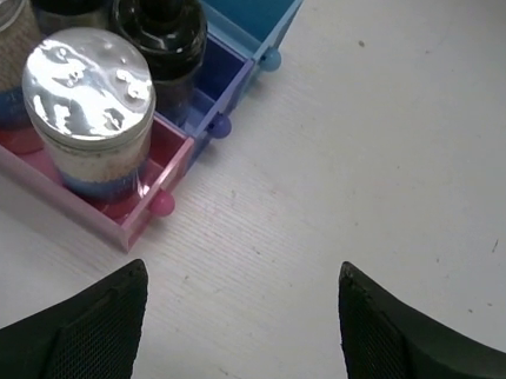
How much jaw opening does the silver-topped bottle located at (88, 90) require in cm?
about 5.3 cm
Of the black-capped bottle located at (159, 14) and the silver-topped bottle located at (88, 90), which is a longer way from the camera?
the black-capped bottle
